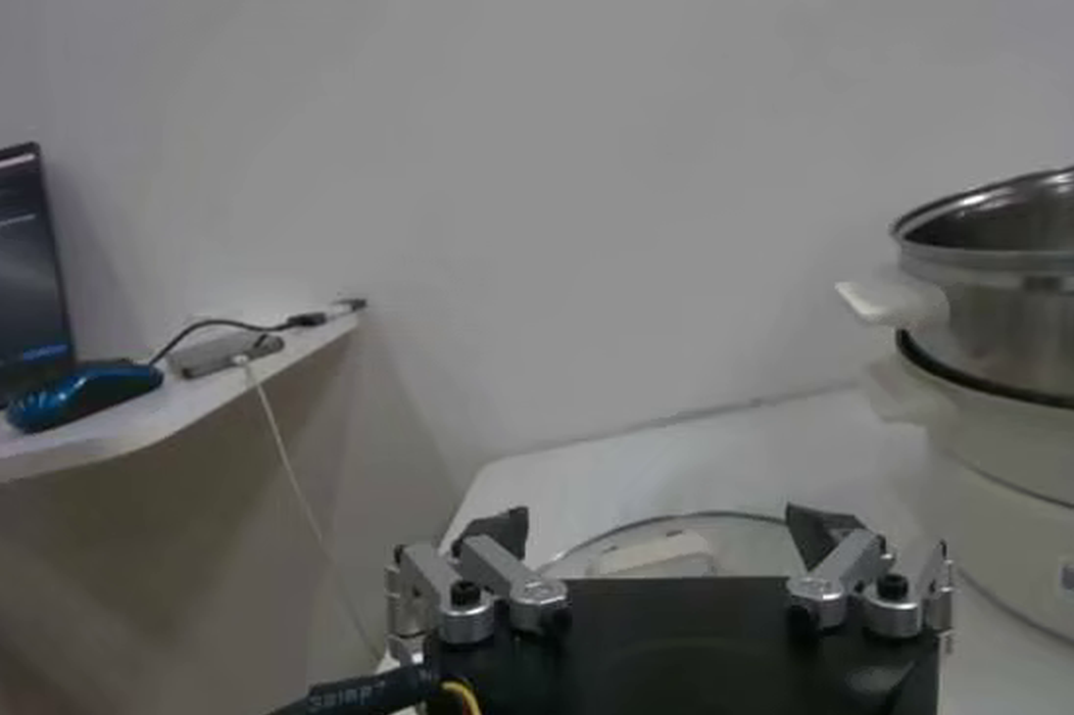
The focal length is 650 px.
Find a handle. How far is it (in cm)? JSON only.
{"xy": [890, 298], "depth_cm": 35.5}
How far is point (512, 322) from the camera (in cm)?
73.8
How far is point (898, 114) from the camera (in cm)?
65.1
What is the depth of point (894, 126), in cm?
65.6
